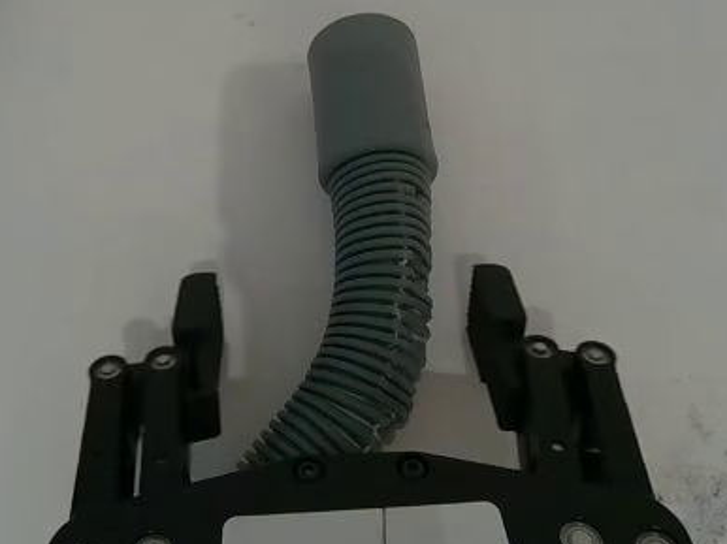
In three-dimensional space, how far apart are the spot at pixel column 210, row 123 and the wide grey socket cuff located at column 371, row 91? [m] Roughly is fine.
~0.04 m
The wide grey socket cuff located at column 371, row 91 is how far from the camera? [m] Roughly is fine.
~0.15 m
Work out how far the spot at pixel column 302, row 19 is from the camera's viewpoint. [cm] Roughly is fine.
~18 cm
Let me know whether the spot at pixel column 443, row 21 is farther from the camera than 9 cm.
yes
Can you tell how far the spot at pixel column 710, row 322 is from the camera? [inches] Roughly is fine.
~6 in
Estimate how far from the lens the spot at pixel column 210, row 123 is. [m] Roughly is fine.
~0.17 m
